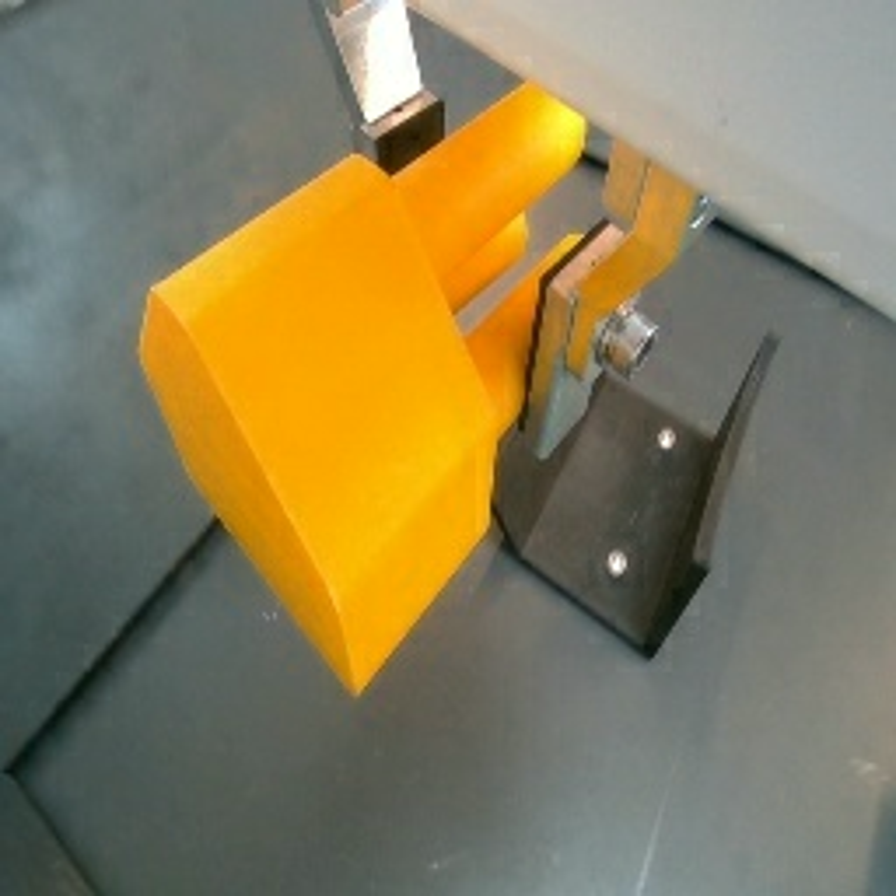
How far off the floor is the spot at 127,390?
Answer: 55 millimeters
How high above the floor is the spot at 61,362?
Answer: 73 millimeters
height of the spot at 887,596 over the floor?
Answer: 0 millimeters
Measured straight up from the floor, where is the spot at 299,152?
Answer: 73 millimeters
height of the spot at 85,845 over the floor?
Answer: 0 millimeters
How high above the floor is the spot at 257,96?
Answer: 96 millimeters
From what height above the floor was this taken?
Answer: 268 millimeters
